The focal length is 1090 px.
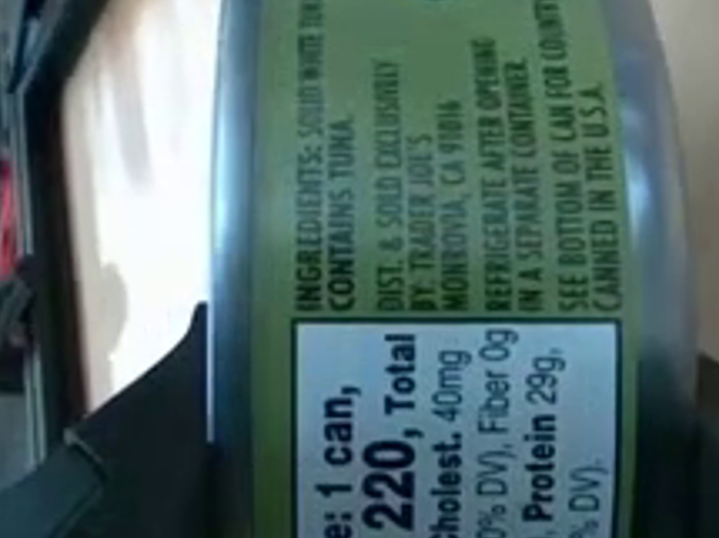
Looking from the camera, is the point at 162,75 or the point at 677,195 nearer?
the point at 677,195

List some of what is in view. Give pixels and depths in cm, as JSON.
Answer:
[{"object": "green-labelled tin", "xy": [446, 295], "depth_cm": 7.8}]

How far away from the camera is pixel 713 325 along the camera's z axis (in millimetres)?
135

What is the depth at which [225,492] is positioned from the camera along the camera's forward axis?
3.07 inches

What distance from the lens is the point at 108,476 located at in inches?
2.76

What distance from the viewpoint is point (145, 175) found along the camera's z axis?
1.443ft

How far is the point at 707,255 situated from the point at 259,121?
0.07 meters

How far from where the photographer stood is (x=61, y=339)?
1.632 ft

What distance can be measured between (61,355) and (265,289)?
43.6 centimetres

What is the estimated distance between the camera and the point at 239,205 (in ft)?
0.26

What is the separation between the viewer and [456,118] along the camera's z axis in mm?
82

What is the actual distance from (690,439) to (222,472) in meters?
0.03

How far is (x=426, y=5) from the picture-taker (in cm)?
8.7

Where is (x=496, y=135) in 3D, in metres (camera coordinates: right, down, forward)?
(0.010, -0.010, 0.082)

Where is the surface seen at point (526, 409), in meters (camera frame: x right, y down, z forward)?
(0.012, 0.010, 0.079)

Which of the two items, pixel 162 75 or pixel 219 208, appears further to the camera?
pixel 162 75
